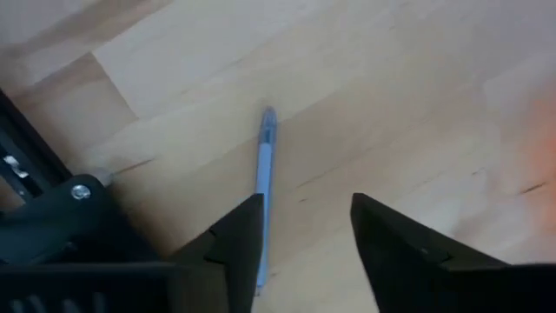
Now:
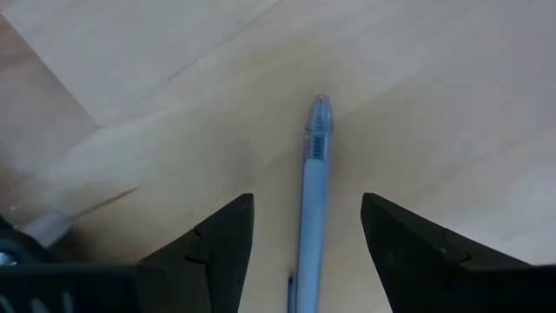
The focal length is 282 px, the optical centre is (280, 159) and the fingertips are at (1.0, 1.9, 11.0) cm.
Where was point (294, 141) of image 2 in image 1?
[253, 133]
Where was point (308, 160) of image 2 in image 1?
[261, 144]
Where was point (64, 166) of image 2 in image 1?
[112, 141]
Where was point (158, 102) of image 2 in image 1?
[174, 105]
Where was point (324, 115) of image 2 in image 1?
[271, 118]
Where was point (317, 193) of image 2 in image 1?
[266, 164]
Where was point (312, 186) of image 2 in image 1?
[263, 160]
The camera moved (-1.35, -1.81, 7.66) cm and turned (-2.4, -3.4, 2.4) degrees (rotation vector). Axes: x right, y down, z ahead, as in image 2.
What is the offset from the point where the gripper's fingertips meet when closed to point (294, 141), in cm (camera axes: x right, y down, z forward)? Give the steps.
In image 1: (253, 133)
Lens distortion: small
Corrected for the turn = (253, 133) rotated by (2.4, 3.4, -2.4) degrees = (268, 122)
Shift in x = 268 − 294 = -26 px
Pixels from centre = 268 − 280 = -12 px
Depth = (focal length × move right − pixels from centre × move ahead) / shift = (282 × (-1.35) − (-12) × 7.66) / (-26) = (-380.7 − (-91.92)) / (-26) = -288.78 / (-26) = 11.1 cm
Right of the camera = (x − centre x) × depth / focal length = (294 − 280) × 11.1 / 282 = 0.6 cm
Down from the camera = (y − centre y) × depth / focal length = (141 − 159) × 11.1 / 282 = -0.7 cm
From the fingertips = (right, down, depth) − fingertips = (0.6, -0.7, 11.1) − (1.0, 1.9, 11.0) = (-0.4, -2.6, 0.1) cm
Is that point where the fingertips would close? no
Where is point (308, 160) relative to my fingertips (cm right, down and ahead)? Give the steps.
In image 1: (261, 144)
Lens distortion: small
Corrected for the turn = (261, 144) rotated by (2.4, 3.4, -2.4) degrees = (277, 133)
Shift in x = 277 − 308 = -31 px
Pixels from centre = 277 − 280 = -3 px
Depth = (focal length × move right − pixels from centre × move ahead) / shift = (282 × (-1.35) − (-3) × 7.66) / (-31) = (-380.7 − (-22.98)) / (-31) = -357.72 / (-31) = 11.5 cm
Right of the camera = (x − centre x) × depth / focal length = (308 − 280) × 11.5 / 282 = 1.1 cm
Down from the camera = (y − centre y) × depth / focal length = (160 − 159) × 11.5 / 282 = 0.0 cm
From the fingertips = (right, down, depth) − fingertips = (1.1, 0.0, 11.5) − (1.0, 1.9, 11.0) = (0.1, -1.9, 0.5) cm
Is that point where the fingertips would close? maybe
